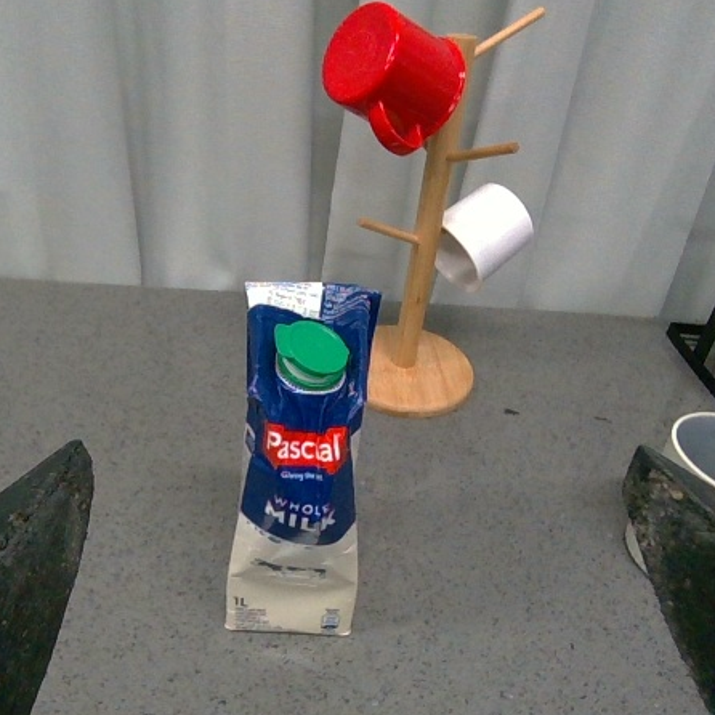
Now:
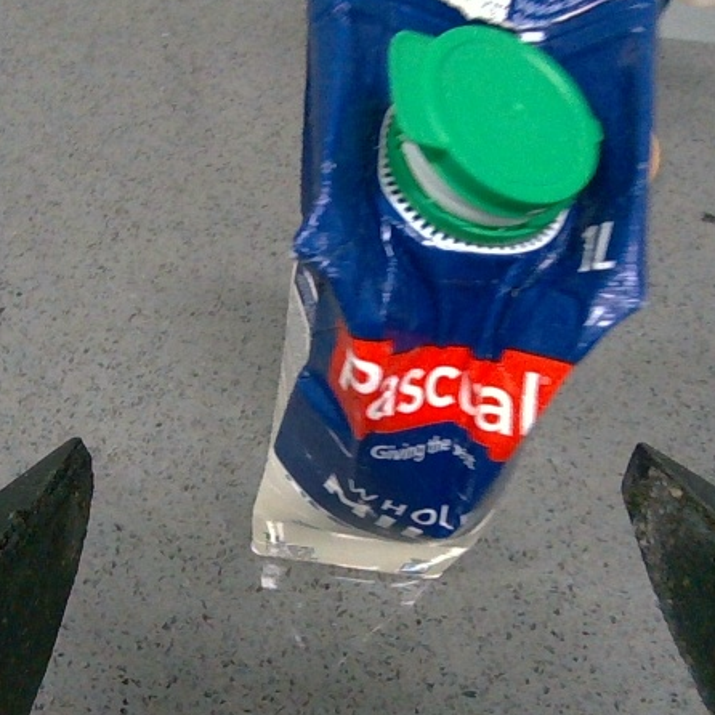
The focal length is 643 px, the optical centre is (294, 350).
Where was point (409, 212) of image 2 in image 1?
[287, 381]
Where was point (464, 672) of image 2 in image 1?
[368, 690]
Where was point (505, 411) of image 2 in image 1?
[329, 451]
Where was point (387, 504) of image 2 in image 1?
[291, 504]
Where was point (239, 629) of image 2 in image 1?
[220, 675]
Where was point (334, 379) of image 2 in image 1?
[264, 447]
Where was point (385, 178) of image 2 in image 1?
[278, 371]
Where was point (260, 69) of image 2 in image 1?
[214, 337]
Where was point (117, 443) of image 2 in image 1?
[131, 569]
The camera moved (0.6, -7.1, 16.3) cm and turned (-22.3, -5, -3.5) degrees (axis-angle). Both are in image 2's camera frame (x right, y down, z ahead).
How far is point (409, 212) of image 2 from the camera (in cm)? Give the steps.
Match in image 1: (287, 381)
Lens distortion: small
Corrected for the turn = (287, 381) rotated by (22.3, 5, 3.5) degrees = (351, 123)
Shift in y = 123 − 212 = -89 px
Pixels from centre = 123 − 350 = -227 px
Depth = (focal length × move down − pixels from centre × move ahead) / shift = (643 × (-7.1) − (-227) × 16.3) / (-89) = (-4565.3 − (-3700.1)) / (-89) = -865.2 / (-89) = 9.7 cm
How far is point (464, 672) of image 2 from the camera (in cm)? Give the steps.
Match in image 1: (368, 690)
Lens distortion: small
Corrected for the turn = (368, 690) rotated by (22.3, 5, 3.5) degrees = (403, 420)
Shift in y = 420 − 672 = -252 px
Pixels from centre = 420 − 350 = 70 px
Depth = (focal length × move down − pixels from centre × move ahead) / shift = (643 × (-7.1) − 70 × 16.3) / (-252) = (-4565.3 − 1141) / (-252) = -5706.3 / (-252) = 22.6 cm
